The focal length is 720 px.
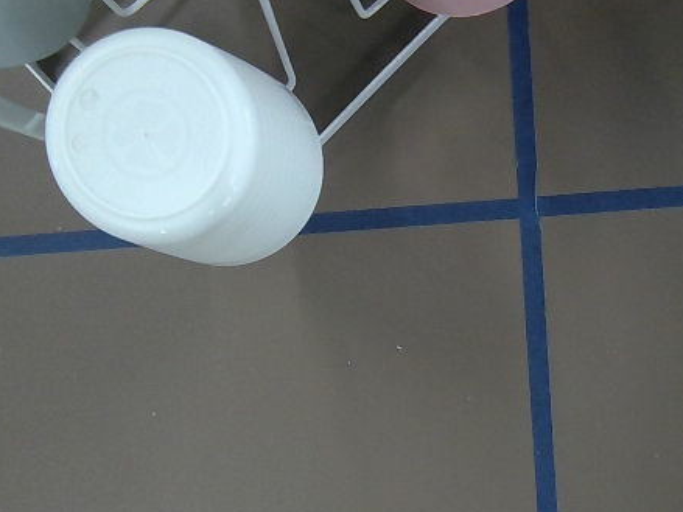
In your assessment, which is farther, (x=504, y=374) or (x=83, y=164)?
(x=504, y=374)

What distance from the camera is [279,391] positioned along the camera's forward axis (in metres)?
0.36

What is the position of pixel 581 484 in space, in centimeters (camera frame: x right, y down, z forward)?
(11.8, 11.3, 34.4)

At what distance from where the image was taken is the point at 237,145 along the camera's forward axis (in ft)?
0.65

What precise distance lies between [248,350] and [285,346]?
0.02 metres

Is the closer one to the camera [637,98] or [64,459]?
[637,98]

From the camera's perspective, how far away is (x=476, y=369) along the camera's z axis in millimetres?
349

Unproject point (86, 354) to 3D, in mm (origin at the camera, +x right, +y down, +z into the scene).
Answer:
(-127, 49, 367)

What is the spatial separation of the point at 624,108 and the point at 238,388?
231 mm

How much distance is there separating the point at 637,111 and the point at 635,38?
3.4 centimetres

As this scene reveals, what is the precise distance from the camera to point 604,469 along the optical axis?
0.34m

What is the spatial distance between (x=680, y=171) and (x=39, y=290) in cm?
31.9

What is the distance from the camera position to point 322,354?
1.168ft

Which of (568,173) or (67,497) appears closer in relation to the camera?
(568,173)

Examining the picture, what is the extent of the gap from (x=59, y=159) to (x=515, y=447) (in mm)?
249

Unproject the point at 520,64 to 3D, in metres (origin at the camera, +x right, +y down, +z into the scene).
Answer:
(0.085, -0.091, 0.346)

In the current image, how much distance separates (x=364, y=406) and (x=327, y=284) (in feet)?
0.21

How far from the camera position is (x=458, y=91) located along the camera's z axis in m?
0.35

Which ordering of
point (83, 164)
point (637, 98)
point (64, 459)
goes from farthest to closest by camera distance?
point (64, 459) → point (637, 98) → point (83, 164)

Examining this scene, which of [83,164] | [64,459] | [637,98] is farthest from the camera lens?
[64,459]

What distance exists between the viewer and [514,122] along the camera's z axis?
346mm

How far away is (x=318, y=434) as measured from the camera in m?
0.36

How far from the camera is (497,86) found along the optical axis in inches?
13.65
